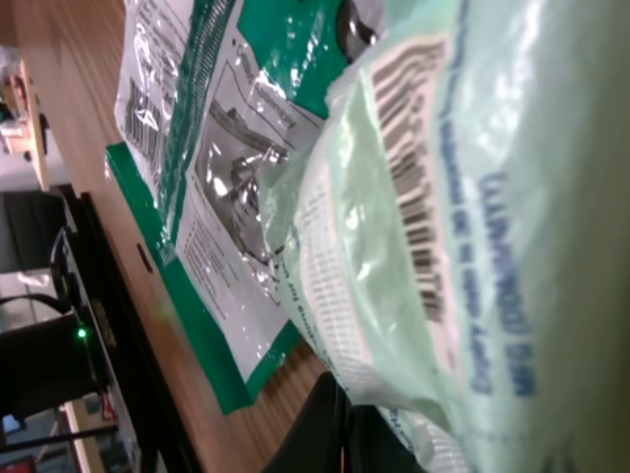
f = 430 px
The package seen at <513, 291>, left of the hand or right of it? right
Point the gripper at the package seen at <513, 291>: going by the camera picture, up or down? up
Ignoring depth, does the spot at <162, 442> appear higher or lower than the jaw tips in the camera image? lower
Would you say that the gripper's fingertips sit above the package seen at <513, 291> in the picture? no
